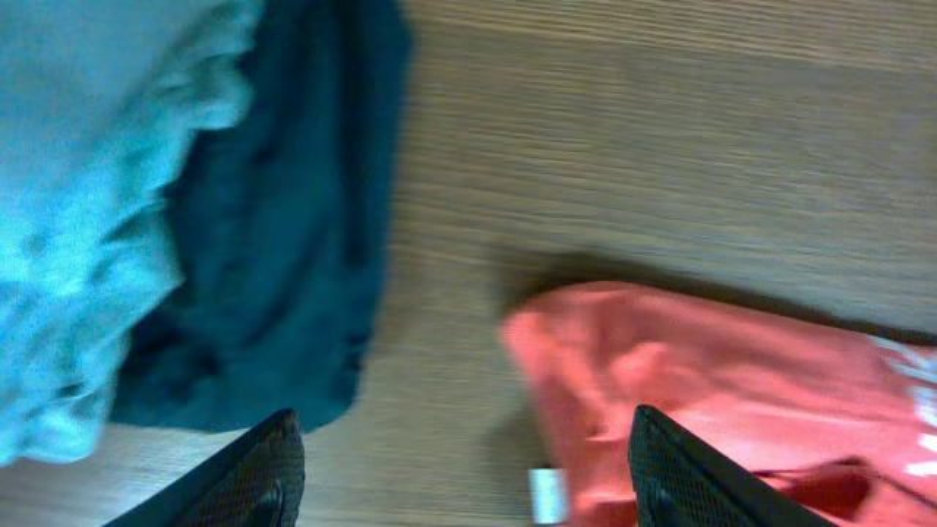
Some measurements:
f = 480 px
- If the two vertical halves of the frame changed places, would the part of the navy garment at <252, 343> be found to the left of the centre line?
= no
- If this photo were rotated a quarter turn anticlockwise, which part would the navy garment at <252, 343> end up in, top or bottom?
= bottom
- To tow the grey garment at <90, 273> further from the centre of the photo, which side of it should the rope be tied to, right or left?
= left
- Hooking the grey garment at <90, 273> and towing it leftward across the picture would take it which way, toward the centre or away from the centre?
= away from the centre
